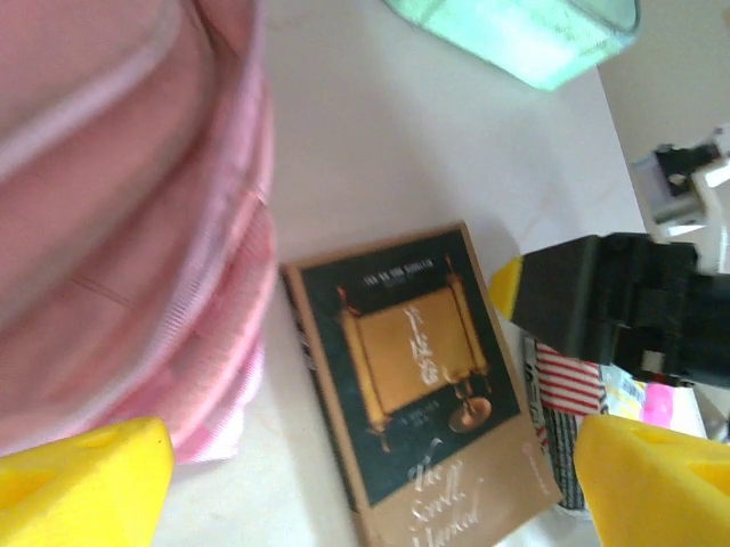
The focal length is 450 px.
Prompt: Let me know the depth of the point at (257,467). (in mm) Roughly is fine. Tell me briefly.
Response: Roughly 230 mm.

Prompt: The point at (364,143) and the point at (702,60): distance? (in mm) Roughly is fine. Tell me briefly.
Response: Estimated: 489 mm.

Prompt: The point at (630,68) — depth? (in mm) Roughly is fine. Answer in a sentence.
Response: The depth is 590 mm.

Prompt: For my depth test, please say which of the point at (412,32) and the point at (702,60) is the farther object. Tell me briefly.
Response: the point at (702,60)

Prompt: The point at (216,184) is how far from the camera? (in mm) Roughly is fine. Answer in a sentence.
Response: It's about 175 mm away.

